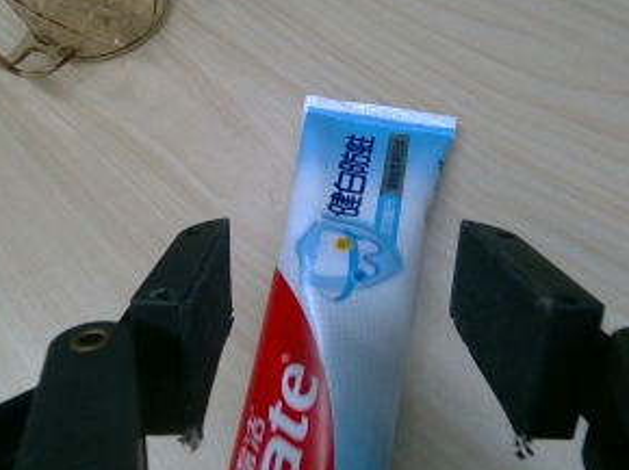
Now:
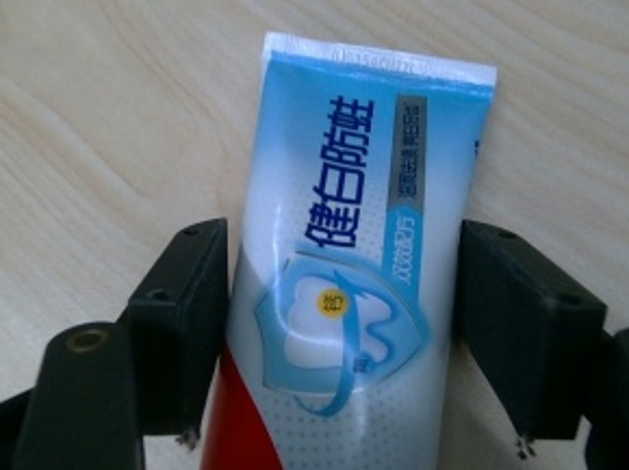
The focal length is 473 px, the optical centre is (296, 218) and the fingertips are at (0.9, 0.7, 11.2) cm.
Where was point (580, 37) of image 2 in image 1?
[516, 100]
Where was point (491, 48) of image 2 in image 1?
[456, 107]
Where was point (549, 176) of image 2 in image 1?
[493, 187]
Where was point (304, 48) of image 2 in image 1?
[330, 105]
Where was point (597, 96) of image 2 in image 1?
[527, 137]
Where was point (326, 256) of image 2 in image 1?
[340, 220]
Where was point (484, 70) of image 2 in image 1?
[448, 119]
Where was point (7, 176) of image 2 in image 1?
[131, 185]
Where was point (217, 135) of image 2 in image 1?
[272, 161]
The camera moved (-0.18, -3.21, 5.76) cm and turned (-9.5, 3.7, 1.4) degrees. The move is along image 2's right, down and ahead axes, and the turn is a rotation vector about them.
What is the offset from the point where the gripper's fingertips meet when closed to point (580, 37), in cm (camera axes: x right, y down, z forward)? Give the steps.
Same point in image 1: (516, 100)
Lens distortion: small
Corrected for the turn = (516, 100) rotated by (9.5, -3.7, -1.4) degrees = (487, 12)
Shift in x = 487 - 580 = -93 px
Pixels from centre = 487 - 296 = 191 px
Depth = (focal length * move right - pixels from centre * move ahead) / shift = (473 * (-0.18) - 191 * 5.76) / (-93) = (-85.14 - 1100.16) / (-93) = -1185.3 / (-93) = 12.7 cm
Right of the camera = (x - centre x) * depth / focal length = (580 - 296) * 12.7 / 473 = 7.6 cm
Down from the camera = (y - centre y) * depth / focal length = (37 - 218) * 12.7 / 473 = -4.9 cm
Offset = (right, down, depth) - fingertips = (7.6, -4.9, 12.7) - (0.9, 0.7, 11.2) = (6.7, -5.6, 1.5) cm
Between the fingers? no
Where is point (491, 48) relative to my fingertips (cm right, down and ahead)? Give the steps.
Same point in image 1: (456, 107)
Lens distortion: small
Corrected for the turn = (456, 107) rotated by (9.5, -3.7, -1.4) degrees = (427, 20)
Shift in x = 427 - 491 = -64 px
Pixels from centre = 427 - 296 = 131 px
Depth = (focal length * move right - pixels from centre * move ahead) / shift = (473 * (-0.18) - 131 * 5.76) / (-64) = (-85.14 - 754.56) / (-64) = -839.7 / (-64) = 13.1 cm
Right of the camera = (x - centre x) * depth / focal length = (491 - 296) * 13.1 / 473 = 5.4 cm
Down from the camera = (y - centre y) * depth / focal length = (48 - 218) * 13.1 / 473 = -4.7 cm
Offset = (right, down, depth) - fingertips = (5.4, -4.7, 13.1) - (0.9, 0.7, 11.2) = (4.5, -5.4, 1.9) cm
Between the fingers? no
